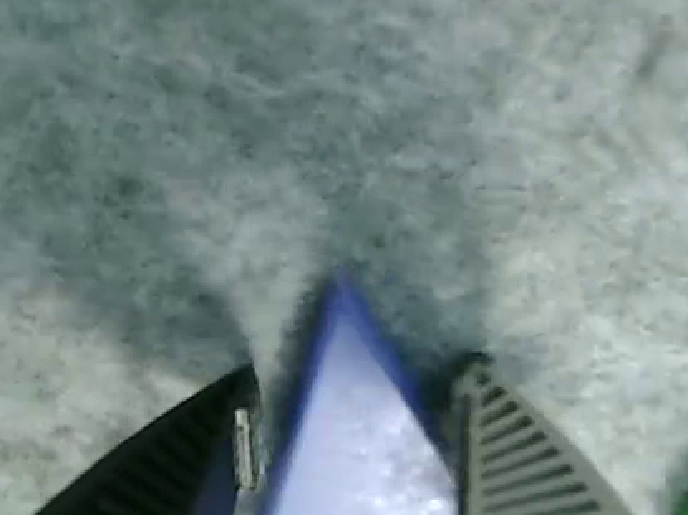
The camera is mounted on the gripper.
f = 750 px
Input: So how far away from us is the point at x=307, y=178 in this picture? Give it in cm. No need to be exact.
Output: 11
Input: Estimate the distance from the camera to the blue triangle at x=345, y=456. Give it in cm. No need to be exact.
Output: 12
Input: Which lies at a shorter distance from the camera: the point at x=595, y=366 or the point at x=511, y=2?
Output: point at x=511, y=2
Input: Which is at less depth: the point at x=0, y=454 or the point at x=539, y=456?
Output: point at x=539, y=456
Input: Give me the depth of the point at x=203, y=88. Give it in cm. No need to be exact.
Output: 10
